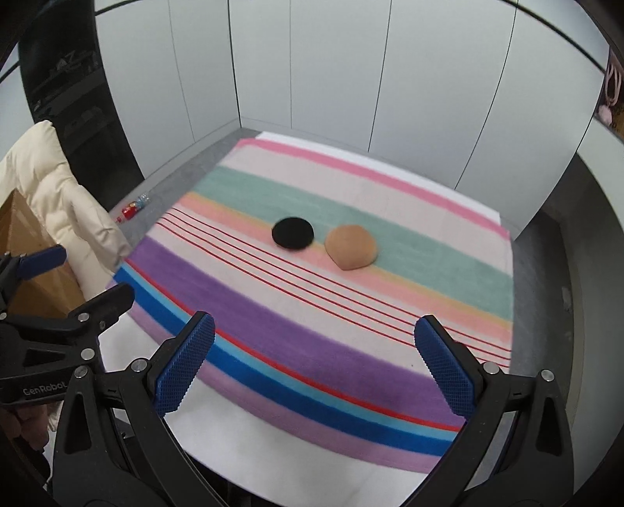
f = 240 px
Prompt: From the camera, how far is the spot at (x=397, y=103)? Roughly is fine.
Response: 864 millimetres

Prompt: Of the spot at (x=356, y=292) and the spot at (x=319, y=116), which has the smaller depth?
Response: the spot at (x=356, y=292)

Prompt: Please report the distance between the lens and the spot at (x=222, y=184). Roughly is fine.
Response: 389 millimetres

Prompt: How far is the spot at (x=241, y=253) from where the picture was taken? Roughly is fine.
Response: 307 millimetres

Prompt: Estimate how far the spot at (x=397, y=103) lies from the spot at (x=253, y=104) in the physical scene. Roughly is fine.
Response: 871 millimetres

Prompt: Compute the depth of the spot at (x=137, y=147) in camera coordinates. Roughly is fine.
Response: 882 millimetres

Prompt: Guess how far the spot at (x=253, y=104) is from the lens. Roughly is fine.
Response: 1265 millimetres

